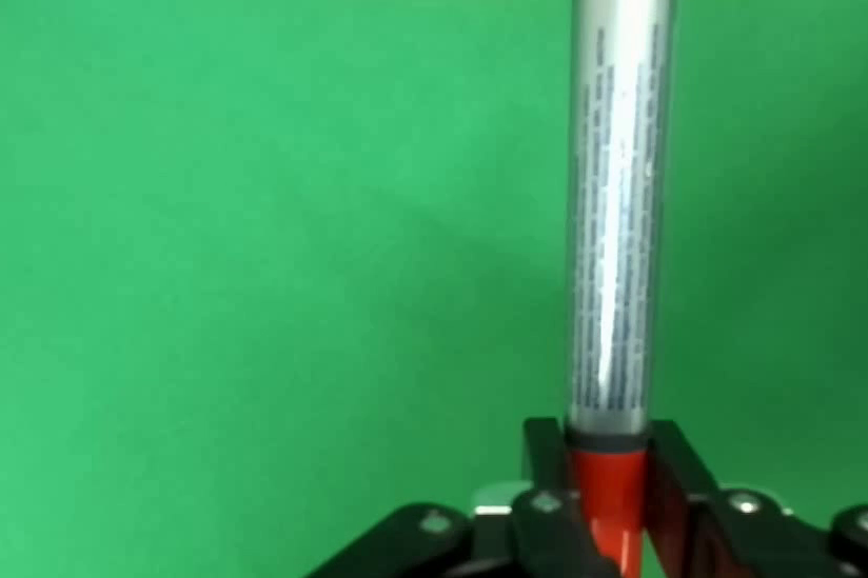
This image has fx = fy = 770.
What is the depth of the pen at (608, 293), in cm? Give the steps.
Physical size ~ 1.5 cm
Endpoints: (572, 293), (651, 295)
Size in pixels = sqrt((651 - 572)**2 + (295 - 293)**2) = 79 px
Depth = focal length * physical size / size in pixels = 770 * 1.5 / 79 = 14.6 cm
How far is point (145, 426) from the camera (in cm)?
30.3
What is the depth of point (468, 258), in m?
0.270
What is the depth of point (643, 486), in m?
0.161
